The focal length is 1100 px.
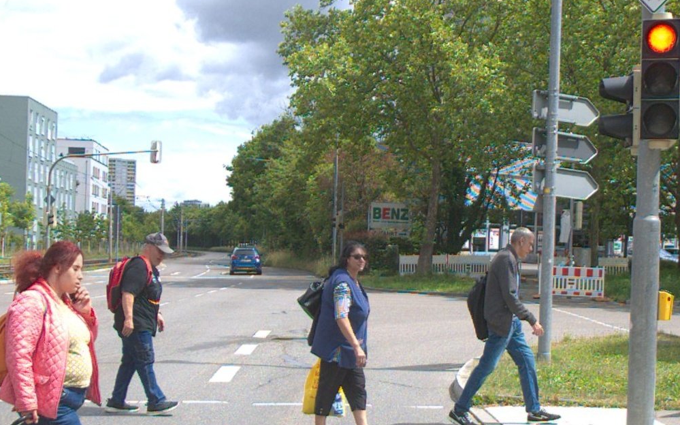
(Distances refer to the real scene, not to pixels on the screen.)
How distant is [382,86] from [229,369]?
3144cm

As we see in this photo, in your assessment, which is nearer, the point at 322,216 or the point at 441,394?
the point at 441,394

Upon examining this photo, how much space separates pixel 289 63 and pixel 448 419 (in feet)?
109

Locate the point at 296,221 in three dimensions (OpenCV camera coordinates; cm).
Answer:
(-290, 56, 7369)

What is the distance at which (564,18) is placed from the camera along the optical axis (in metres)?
14.1

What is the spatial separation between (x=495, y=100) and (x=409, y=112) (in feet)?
12.9

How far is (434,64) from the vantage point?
42291 mm

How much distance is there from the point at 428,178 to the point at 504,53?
40.7 feet

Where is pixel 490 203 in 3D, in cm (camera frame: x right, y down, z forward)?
(737, -41, 5383)

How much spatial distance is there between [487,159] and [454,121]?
4229 mm

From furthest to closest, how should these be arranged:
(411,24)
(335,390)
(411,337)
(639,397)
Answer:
(411,24)
(411,337)
(639,397)
(335,390)

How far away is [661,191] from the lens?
5473cm

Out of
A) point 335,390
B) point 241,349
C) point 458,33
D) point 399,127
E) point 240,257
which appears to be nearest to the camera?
point 335,390

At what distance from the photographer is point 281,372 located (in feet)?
44.3

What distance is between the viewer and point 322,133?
47948 millimetres

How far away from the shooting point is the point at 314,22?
43.9 m

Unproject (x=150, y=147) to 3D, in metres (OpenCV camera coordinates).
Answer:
(-9.06, -2.96, 52.92)

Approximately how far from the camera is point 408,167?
4948 centimetres

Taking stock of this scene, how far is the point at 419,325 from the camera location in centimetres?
2241

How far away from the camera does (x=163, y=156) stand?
175 ft

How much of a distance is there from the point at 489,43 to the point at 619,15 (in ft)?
25.1

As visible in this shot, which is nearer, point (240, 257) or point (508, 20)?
point (508, 20)

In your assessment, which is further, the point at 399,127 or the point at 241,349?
the point at 399,127
